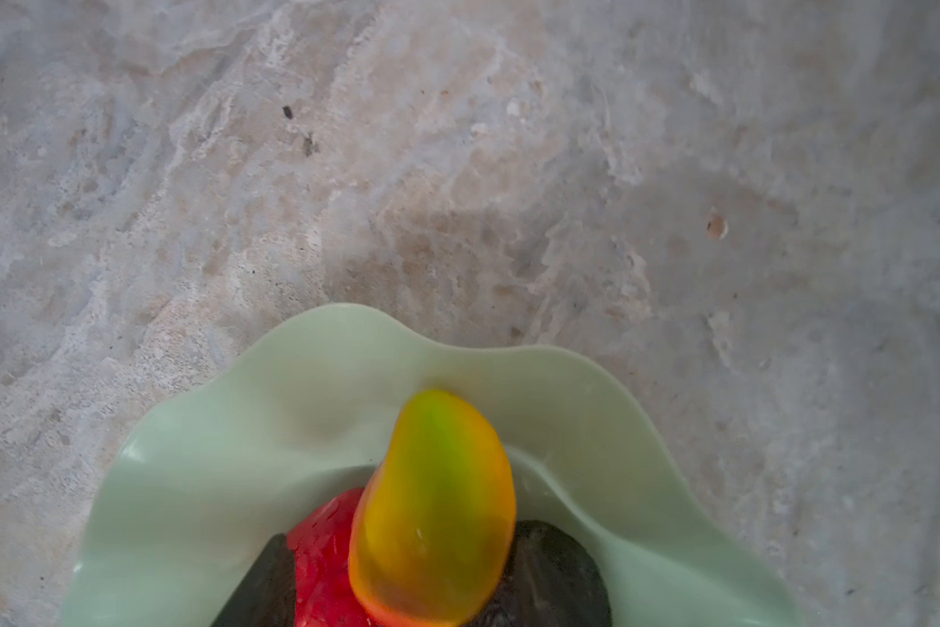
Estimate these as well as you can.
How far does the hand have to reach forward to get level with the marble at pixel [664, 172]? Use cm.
10.2 cm

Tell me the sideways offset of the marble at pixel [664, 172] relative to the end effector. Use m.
right 0.099 m

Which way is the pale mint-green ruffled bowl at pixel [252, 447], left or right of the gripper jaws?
left

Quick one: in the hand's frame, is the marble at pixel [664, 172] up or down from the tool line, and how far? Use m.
up 0.073 m

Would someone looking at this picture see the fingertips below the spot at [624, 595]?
no

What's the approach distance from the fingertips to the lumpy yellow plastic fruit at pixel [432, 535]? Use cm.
0.7 cm

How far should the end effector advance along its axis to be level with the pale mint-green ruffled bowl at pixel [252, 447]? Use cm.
5.3 cm

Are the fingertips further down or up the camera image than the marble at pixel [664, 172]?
down

